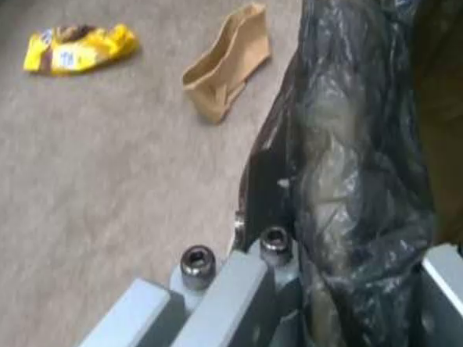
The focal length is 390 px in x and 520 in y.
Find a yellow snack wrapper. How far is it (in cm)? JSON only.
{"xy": [73, 49], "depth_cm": 64.4}
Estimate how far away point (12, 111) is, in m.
0.606
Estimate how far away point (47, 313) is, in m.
0.430
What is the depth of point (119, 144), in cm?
56.8
